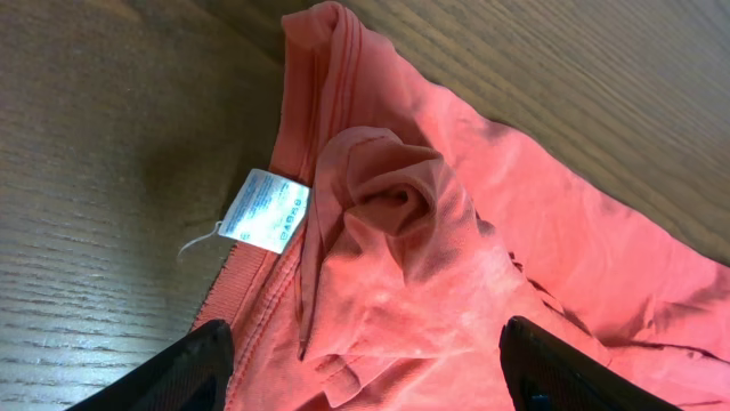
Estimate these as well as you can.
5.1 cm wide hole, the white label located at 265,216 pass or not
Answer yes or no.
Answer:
yes
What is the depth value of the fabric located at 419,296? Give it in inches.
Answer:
6.2 in
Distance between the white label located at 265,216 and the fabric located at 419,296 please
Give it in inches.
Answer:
2.9 in
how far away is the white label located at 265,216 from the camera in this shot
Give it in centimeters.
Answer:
15.9 cm
